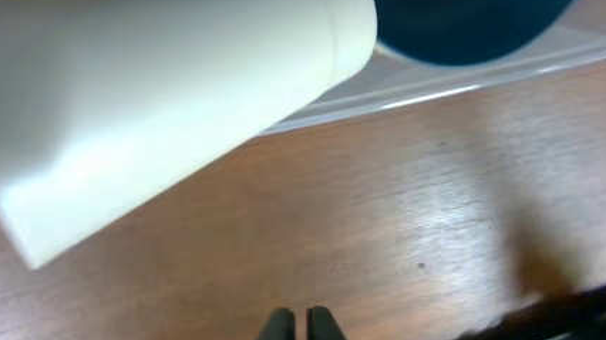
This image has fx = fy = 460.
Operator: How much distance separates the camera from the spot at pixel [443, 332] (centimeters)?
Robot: Approximately 45.2 centimeters
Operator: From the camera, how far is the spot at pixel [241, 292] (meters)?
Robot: Approximately 0.386 meters
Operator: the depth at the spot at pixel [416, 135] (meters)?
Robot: Approximately 0.372 meters
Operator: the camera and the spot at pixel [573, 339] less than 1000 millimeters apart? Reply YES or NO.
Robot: YES
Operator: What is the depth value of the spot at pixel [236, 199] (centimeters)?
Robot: Approximately 35.8 centimeters
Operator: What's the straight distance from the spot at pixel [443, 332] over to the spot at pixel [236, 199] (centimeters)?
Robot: Approximately 25.1 centimeters
